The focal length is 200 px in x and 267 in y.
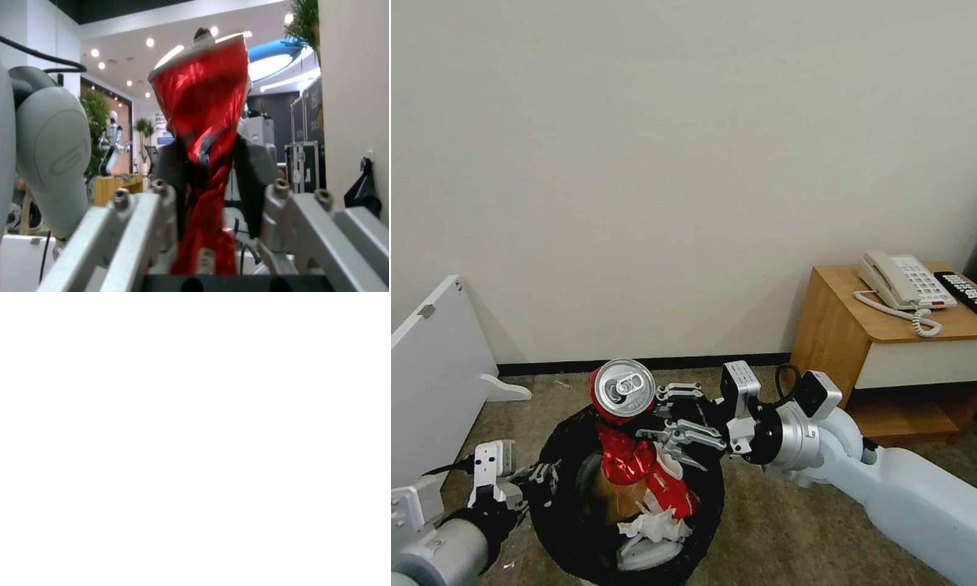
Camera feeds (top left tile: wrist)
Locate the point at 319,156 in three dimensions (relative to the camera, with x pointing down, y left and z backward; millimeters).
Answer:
(80, -1176, -1880)

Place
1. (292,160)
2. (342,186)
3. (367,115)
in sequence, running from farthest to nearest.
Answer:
(292,160) > (342,186) > (367,115)

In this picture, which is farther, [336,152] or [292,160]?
[292,160]

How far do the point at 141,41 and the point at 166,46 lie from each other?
0.585 metres

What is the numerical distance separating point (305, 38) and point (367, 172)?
1.455m

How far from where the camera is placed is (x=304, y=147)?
195.0 cm

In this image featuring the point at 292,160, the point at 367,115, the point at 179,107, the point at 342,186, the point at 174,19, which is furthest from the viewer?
the point at 174,19

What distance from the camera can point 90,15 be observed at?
4.396 metres

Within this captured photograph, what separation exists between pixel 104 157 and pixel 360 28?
3.735 metres

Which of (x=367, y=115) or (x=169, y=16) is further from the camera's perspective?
(x=169, y=16)

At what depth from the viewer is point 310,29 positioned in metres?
1.954

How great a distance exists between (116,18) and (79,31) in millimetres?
937

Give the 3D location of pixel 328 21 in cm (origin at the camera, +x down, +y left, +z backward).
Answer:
(-67.9, -96.8, -143.6)

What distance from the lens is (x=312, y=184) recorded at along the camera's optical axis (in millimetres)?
1888

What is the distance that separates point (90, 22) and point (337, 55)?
15.898 feet

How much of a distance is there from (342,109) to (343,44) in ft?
1.036

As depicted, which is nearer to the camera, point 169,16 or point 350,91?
point 350,91

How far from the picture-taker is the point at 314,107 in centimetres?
233.7

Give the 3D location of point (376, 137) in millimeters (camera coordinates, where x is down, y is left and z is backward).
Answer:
(-31, -917, -1001)

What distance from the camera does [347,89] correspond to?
1.232 meters

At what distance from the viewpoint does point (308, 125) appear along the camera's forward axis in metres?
2.543

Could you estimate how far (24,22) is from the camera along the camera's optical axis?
134.92 inches

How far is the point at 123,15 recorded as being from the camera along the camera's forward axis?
14.108 feet
